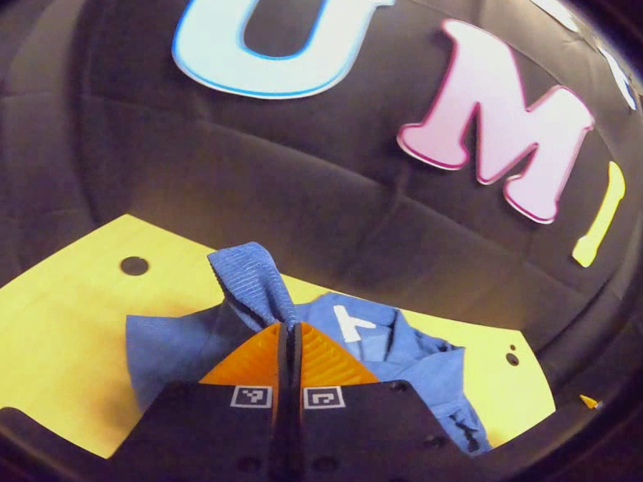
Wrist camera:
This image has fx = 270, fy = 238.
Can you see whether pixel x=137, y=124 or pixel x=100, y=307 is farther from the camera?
pixel x=137, y=124
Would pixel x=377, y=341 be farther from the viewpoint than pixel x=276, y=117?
yes
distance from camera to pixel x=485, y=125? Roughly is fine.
12 inches
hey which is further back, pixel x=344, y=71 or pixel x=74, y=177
pixel x=74, y=177
